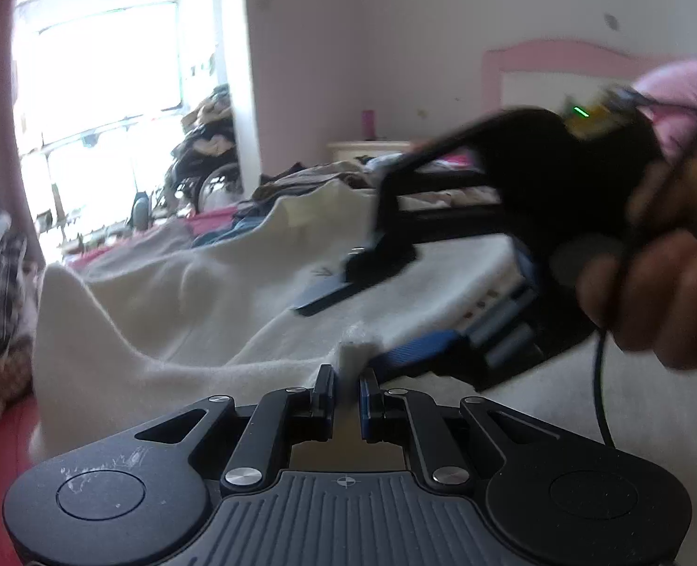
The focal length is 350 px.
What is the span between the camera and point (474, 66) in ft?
4.490

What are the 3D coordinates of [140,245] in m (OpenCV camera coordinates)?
(-0.334, -0.062, 0.491)

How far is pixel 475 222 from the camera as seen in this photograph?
132 millimetres

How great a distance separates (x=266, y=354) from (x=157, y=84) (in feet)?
10.933

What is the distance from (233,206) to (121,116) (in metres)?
2.676

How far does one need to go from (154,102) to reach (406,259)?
11.052ft

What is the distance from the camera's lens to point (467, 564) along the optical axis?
3.7 cm

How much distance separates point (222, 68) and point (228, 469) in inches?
105.89

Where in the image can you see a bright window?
[103,103]

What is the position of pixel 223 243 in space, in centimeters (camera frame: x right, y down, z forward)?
(-15.6, -4.9, 41.7)

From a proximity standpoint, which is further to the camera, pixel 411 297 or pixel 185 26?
pixel 185 26

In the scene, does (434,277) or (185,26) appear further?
(185,26)

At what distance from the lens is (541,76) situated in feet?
3.629

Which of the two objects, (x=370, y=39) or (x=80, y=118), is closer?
(x=370, y=39)

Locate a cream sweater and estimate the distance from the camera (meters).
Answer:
(169, 313), 0.313 meters

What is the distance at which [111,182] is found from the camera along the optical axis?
2.453m

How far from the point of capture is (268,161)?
68.40 inches

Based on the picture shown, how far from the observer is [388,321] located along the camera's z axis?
0.271 m

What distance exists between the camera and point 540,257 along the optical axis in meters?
0.132
